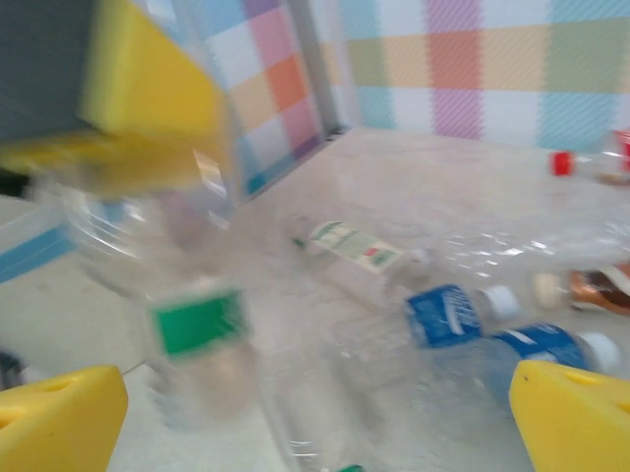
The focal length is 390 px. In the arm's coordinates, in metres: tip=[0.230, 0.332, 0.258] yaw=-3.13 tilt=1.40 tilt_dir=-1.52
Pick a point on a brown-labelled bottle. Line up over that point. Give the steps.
Brown-labelled bottle: pixel (596, 289)
Spot straight below the gripper: below the picture
Gap right in the picture ≈ 0.194 m
Gap up in the picture ≈ 0.183 m
Picture right, in the arm's axes = (cos(yaw), sin(yaw)) = (cos(-3.13), sin(-3.13)) = (-1.000, -0.012)
Picture up, in the arm's axes = (-sin(yaw), cos(yaw)) = (0.012, -1.000)
Move = gap right × picture right + gap up × picture up = 0.194 × (-1.000, -0.012) + 0.183 × (0.012, -1.000) = (-0.192, -0.185) m
New position = tip + move = (0.230, 0.332) + (-0.192, -0.185) = (0.038, 0.147) m
Distance to move = √((-0.192)² + (-0.185)²) = 0.267 m
Lined up to begin with (within 0.02 m)? 0.267 ≥ 0.02, so no
